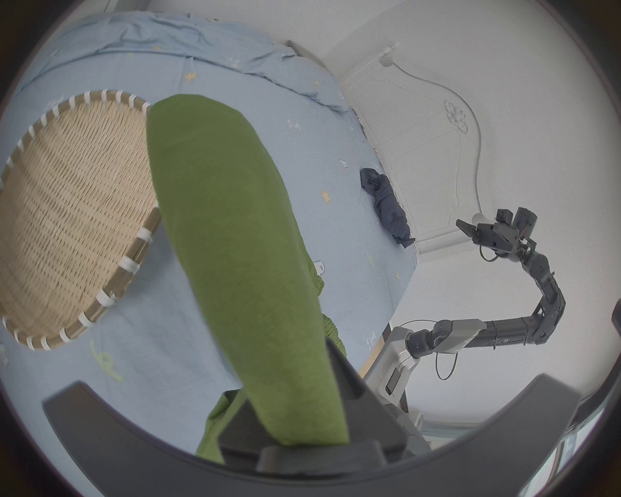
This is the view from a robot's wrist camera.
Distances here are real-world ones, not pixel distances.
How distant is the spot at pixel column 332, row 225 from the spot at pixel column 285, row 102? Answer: 17.2 inches
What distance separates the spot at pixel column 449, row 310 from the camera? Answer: 33.4 inches
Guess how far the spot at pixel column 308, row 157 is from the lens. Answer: 16.6 inches
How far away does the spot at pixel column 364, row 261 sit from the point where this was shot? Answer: 18.6 inches
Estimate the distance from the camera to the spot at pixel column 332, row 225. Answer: 16.2 inches
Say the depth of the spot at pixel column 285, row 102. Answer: 16.9 inches
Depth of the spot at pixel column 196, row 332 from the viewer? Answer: 6.5 inches
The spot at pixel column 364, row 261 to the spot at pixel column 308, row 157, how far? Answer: 13.2 inches
